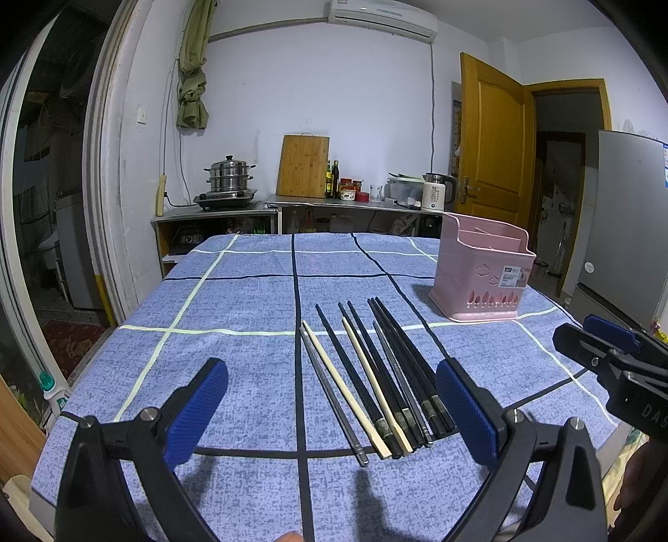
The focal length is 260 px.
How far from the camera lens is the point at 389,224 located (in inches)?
69.24

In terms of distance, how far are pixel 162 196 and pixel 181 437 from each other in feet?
4.97

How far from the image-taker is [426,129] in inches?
62.49

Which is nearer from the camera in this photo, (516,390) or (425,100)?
(516,390)

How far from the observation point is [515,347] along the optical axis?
268mm

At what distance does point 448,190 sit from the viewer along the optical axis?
137.6cm

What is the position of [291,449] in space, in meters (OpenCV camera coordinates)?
(-0.028, 0.119, 0.159)

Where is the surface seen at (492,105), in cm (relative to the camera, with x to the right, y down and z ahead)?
(114.5, -128.5, 119.9)

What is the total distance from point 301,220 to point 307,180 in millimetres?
276

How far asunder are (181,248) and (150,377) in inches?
54.23

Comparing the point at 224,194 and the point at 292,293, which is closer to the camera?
the point at 292,293

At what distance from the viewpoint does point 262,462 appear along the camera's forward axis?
0.15 meters

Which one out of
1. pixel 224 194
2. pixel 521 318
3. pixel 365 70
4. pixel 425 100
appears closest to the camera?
pixel 521 318

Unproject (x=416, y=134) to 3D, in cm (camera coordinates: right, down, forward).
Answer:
(64.5, -114.2, 159.9)

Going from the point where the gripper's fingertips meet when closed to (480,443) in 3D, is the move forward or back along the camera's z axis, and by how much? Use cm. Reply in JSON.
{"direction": "back", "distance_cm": 7.0}

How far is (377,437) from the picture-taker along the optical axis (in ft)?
0.56

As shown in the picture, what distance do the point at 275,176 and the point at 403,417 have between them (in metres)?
1.74

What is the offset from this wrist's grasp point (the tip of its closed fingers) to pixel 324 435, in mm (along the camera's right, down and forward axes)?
(-4, 79, 43)

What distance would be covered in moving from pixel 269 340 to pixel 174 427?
0.727ft

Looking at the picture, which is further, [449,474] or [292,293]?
[292,293]

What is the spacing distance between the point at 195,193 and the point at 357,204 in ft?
3.78

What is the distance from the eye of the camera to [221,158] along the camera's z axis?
4.952 feet

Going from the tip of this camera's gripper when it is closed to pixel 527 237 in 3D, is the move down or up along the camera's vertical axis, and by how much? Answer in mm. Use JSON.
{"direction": "up", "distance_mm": 114}

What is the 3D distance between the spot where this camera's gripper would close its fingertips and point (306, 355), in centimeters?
13.7

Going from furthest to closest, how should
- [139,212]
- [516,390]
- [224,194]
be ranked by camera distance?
[224,194]
[139,212]
[516,390]

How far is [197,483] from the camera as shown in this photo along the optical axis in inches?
4.68

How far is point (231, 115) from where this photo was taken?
1.39 metres
